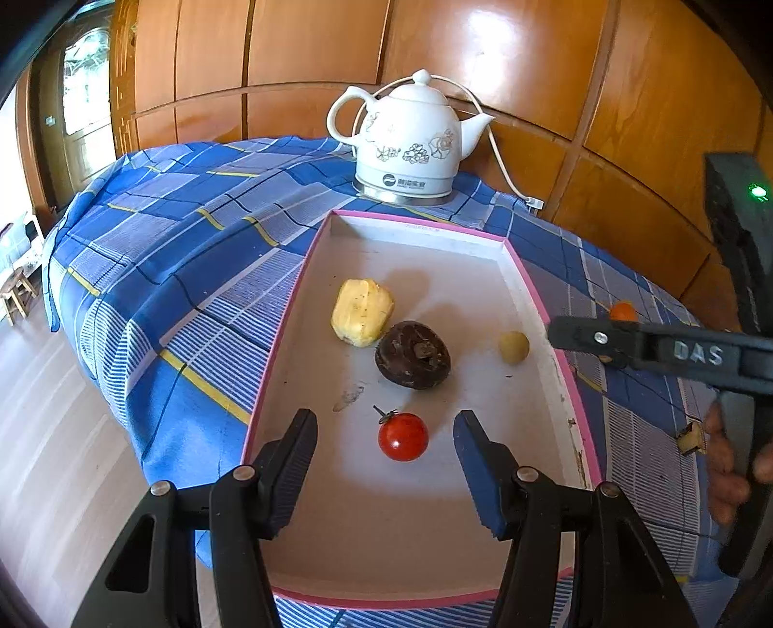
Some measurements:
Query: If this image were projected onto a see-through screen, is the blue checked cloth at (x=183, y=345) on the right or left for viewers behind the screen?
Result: Right
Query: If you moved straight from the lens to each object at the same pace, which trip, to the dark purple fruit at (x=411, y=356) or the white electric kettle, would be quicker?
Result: The dark purple fruit
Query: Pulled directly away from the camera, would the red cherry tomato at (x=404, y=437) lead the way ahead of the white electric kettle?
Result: No
